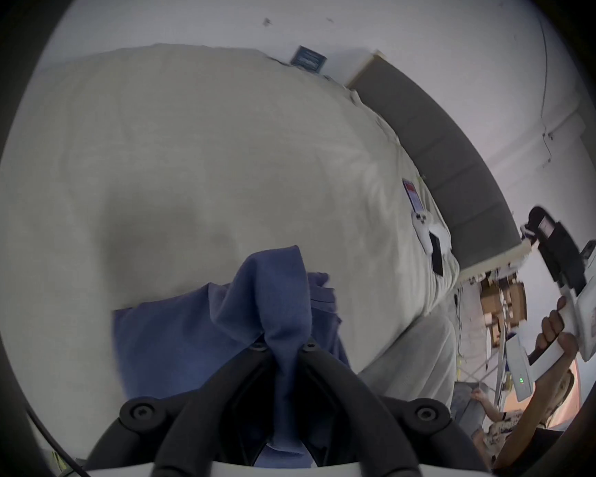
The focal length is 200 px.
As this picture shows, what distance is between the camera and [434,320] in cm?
34.8

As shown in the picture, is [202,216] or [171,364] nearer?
[171,364]

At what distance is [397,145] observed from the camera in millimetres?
698

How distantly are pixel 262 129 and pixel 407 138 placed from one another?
26.62 inches

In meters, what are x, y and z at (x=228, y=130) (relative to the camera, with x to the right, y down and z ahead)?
(-0.122, -0.198, 0.305)

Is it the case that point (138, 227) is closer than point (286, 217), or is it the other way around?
point (138, 227)

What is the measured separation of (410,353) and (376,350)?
0.102 metres

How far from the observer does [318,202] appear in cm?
34.1

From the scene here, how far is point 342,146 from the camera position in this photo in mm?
469

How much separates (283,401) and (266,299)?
0.057 m

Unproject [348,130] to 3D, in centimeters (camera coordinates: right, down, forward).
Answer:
(16.2, -33.8, 54.2)

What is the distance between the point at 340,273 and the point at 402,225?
0.937 ft

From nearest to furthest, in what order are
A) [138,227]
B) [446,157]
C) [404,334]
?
[138,227] → [404,334] → [446,157]

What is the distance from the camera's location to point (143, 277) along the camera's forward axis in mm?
162

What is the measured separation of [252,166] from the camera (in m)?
0.298

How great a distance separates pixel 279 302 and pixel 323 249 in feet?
0.683

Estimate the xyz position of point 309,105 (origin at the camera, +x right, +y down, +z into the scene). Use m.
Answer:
(0.039, -0.401, 0.501)

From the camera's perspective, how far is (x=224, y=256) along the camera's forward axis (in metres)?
0.222

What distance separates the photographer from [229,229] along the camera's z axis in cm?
24.0

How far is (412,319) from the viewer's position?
382 mm

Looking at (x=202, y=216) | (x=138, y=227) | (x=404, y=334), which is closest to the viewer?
(x=138, y=227)

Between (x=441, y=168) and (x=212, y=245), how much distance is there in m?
0.809

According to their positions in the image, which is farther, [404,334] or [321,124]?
[321,124]
